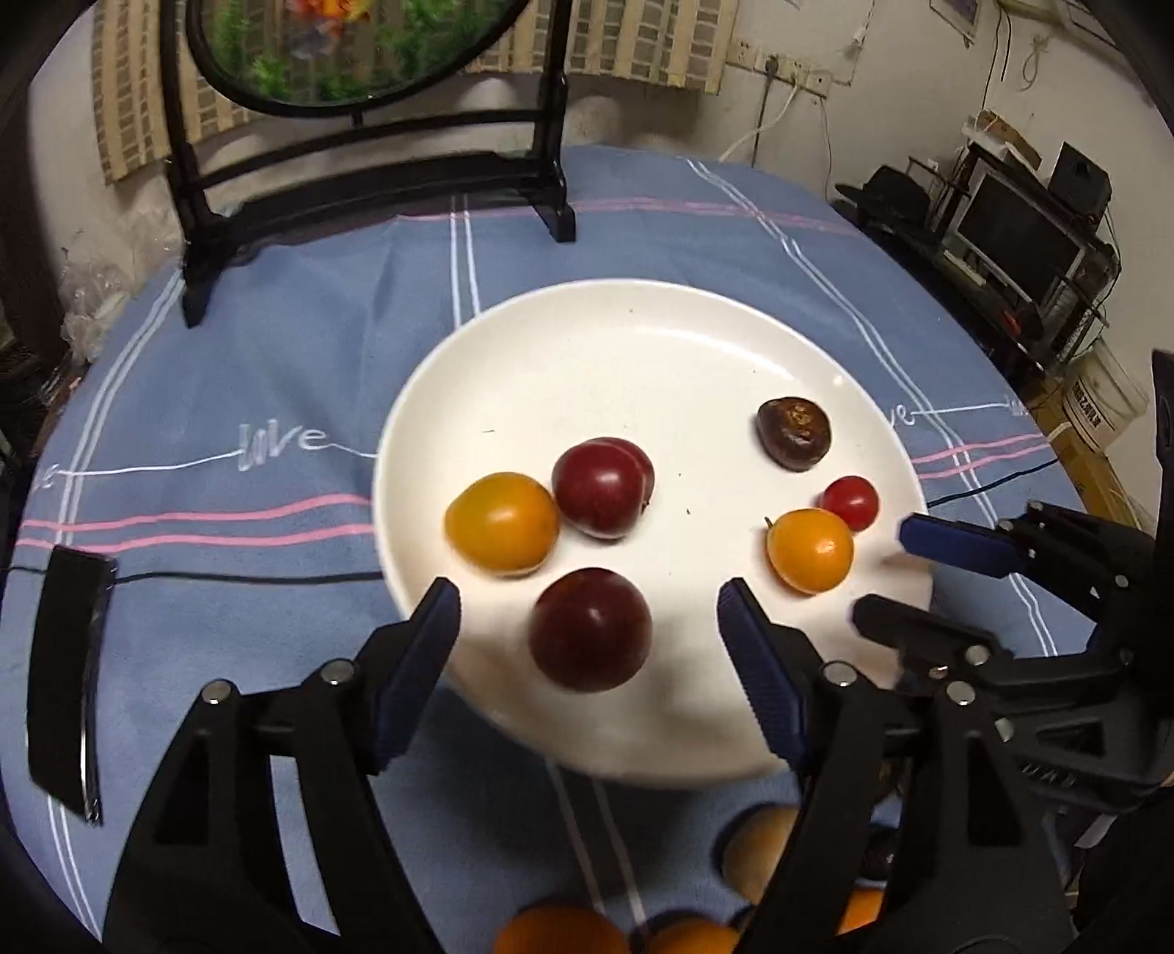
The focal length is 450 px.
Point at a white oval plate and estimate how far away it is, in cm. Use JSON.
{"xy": [670, 369], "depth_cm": 24.8}
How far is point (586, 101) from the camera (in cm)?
78.1
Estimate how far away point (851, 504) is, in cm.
18.4
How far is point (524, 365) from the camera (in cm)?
22.8
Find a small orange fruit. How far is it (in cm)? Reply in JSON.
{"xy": [503, 521], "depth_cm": 15.2}
